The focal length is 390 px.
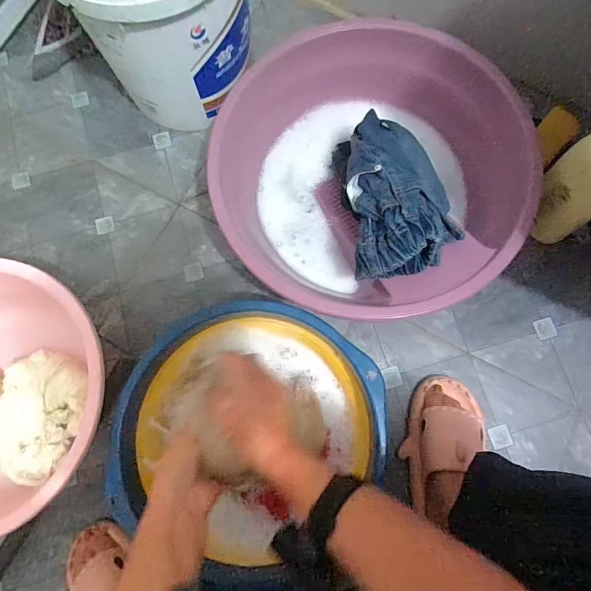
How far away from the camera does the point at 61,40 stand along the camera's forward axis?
0.819m

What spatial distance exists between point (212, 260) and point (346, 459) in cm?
41.6

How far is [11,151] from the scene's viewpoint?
2.567 feet

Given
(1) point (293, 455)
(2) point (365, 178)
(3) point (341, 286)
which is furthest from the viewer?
(3) point (341, 286)

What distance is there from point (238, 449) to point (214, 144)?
0.437 metres

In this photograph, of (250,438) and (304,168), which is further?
(304,168)

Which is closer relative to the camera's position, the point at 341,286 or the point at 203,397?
the point at 203,397

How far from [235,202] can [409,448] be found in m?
0.484

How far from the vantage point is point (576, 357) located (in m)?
0.689

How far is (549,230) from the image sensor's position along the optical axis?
2.213ft

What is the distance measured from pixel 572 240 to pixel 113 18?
80.6cm

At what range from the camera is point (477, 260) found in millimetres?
570

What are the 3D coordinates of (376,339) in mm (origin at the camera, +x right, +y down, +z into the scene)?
(144, 77, 689)

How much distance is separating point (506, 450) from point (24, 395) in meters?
0.743

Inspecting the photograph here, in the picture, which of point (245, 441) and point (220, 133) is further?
point (220, 133)

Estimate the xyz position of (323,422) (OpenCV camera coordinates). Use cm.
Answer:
(4.2, 19.3, 58.9)

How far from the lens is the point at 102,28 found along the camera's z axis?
558 millimetres

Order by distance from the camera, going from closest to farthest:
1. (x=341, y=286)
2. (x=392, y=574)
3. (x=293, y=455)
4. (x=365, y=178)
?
(x=392, y=574), (x=293, y=455), (x=365, y=178), (x=341, y=286)

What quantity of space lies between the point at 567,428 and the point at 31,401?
84.7 cm

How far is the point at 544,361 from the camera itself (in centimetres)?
69.1

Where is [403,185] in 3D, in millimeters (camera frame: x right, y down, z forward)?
(147, -151, 533)

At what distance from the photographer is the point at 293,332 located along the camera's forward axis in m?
0.611

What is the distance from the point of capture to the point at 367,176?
1.817ft
